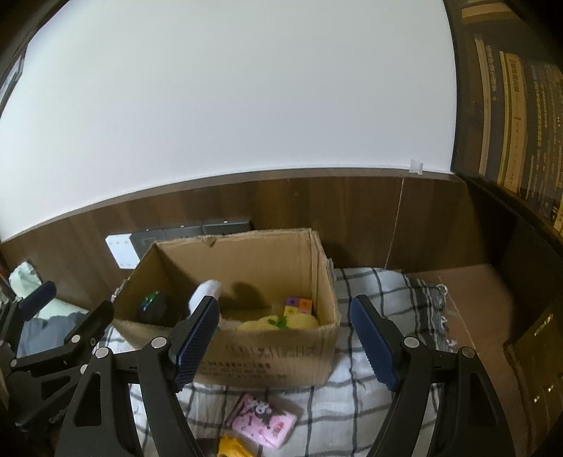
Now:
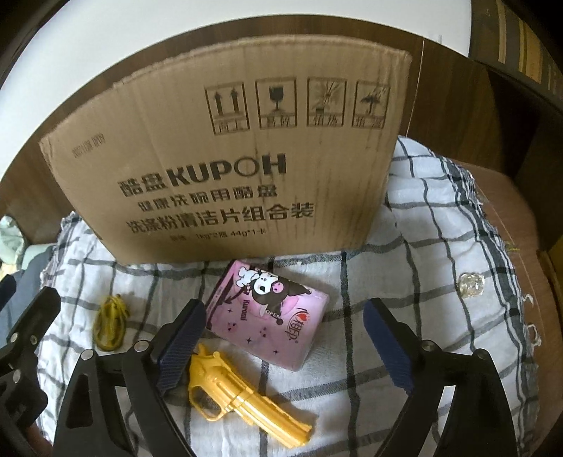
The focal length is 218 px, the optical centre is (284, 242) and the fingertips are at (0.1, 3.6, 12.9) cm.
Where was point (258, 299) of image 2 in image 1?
[257, 415]
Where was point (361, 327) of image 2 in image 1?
[317, 430]
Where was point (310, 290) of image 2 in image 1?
[286, 413]
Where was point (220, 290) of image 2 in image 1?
[237, 409]
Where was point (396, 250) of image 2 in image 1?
[346, 386]
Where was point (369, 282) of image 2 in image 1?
[326, 404]
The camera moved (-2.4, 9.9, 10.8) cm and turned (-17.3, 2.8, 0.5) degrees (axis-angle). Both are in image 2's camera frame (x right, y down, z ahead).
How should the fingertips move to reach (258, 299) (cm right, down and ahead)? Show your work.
Same point in image 1: (257, 415)
Lens distortion: too large to triangulate
Depth by eye ≈ 13.2 cm
Right of the camera ≈ -1.6 cm
Down from the camera ≈ 3.6 cm
Offset = (right, down, depth) − fingertips = (-1.6, 3.6, 13.2) − (0.1, 3.6, 12.9) = (-1.7, 0.0, 0.3) cm
Is that point where the fingertips would close? yes
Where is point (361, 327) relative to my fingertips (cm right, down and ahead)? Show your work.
Same point in image 1: (317, 430)
Lens distortion: too large to triangulate
Depth by eye ≈ 13.6 cm
Right of the camera ≈ 5.4 cm
Down from the camera ≈ 5.9 cm
Offset = (right, down, depth) − fingertips = (5.4, 5.9, 13.6) − (0.1, 3.6, 12.9) = (5.3, 2.3, 0.7) cm
Is that point where the fingertips would close? no
